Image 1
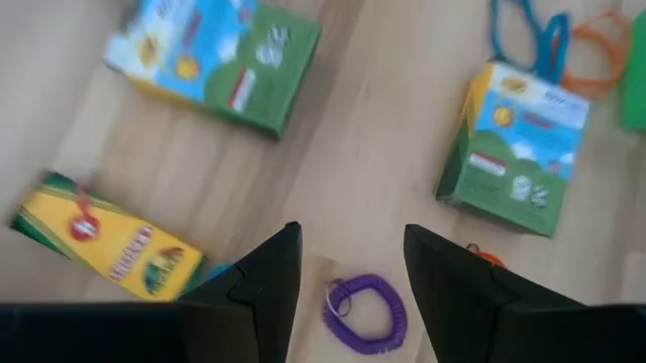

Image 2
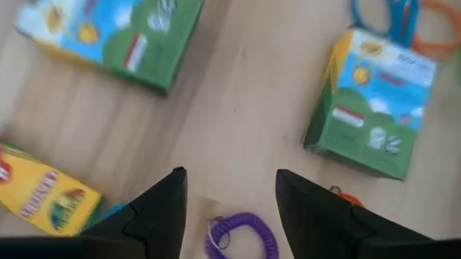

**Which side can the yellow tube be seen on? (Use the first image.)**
left

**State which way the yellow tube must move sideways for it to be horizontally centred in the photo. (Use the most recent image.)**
right

